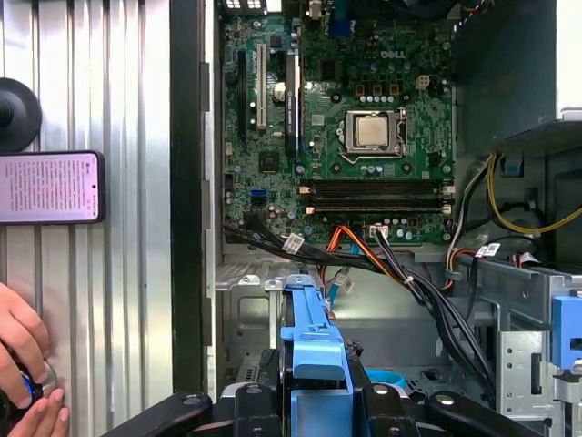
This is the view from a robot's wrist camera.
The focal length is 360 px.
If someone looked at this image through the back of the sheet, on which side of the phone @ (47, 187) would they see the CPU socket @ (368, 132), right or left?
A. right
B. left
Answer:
B
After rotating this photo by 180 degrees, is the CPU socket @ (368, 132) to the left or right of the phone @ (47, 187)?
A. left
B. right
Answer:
A
